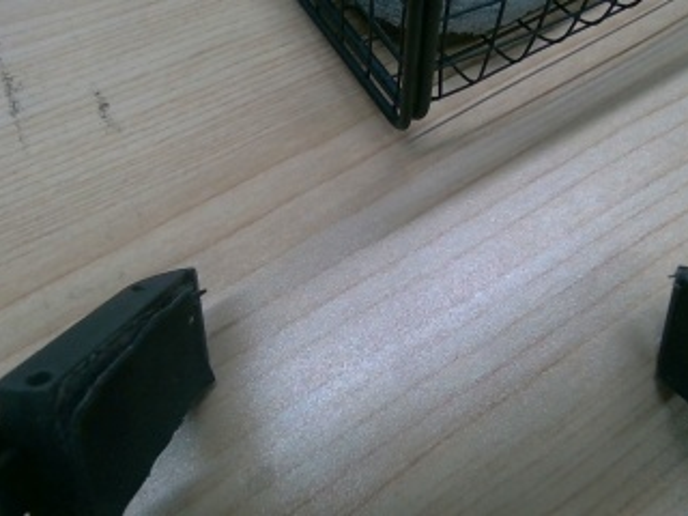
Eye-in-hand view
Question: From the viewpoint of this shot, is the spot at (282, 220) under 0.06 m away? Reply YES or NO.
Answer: NO

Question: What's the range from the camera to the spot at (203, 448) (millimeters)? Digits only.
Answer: 93

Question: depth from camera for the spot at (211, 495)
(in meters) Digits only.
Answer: 0.090

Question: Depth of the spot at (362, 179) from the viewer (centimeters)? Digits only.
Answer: 11.4

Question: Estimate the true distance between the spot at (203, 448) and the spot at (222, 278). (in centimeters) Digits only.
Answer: 3.5

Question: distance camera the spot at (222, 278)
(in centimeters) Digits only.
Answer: 10.7

